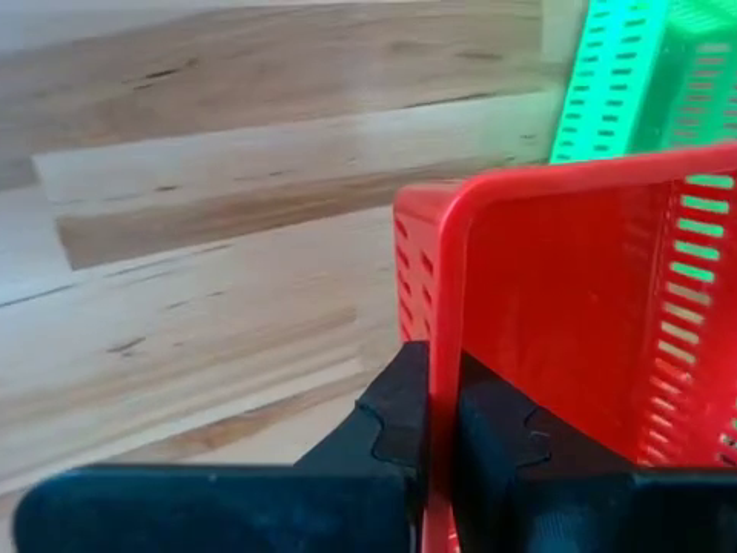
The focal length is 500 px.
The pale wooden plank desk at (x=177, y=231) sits 21.1 centimetres from the camera.
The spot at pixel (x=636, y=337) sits 16.3 centimetres from the camera.
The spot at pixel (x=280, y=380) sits 25.5 centimetres from the camera.
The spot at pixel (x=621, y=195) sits 14.8 centimetres from the camera.
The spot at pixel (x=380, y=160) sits 23.8 centimetres from the camera.
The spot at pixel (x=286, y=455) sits 27.1 centimetres from the camera.
